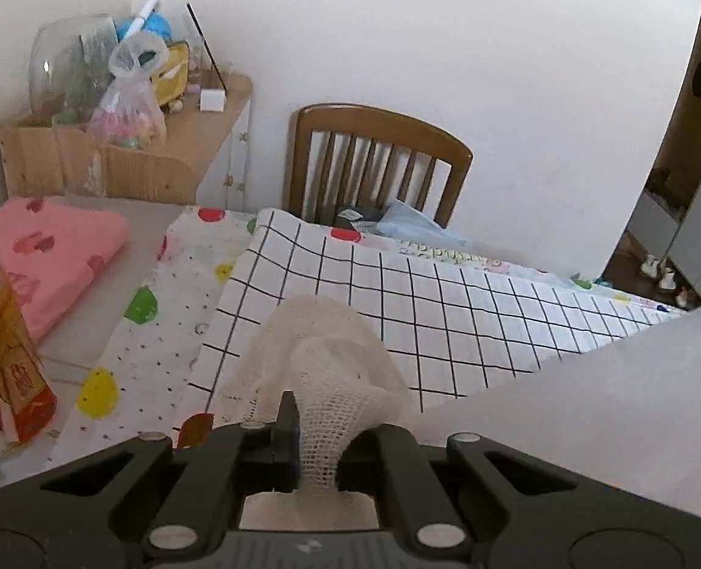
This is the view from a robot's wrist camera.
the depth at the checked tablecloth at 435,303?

About 55.4 cm

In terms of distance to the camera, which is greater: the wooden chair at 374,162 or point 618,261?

Point 618,261

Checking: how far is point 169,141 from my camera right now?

About 73.0 cm

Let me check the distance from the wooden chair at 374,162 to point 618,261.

About 211.6 cm

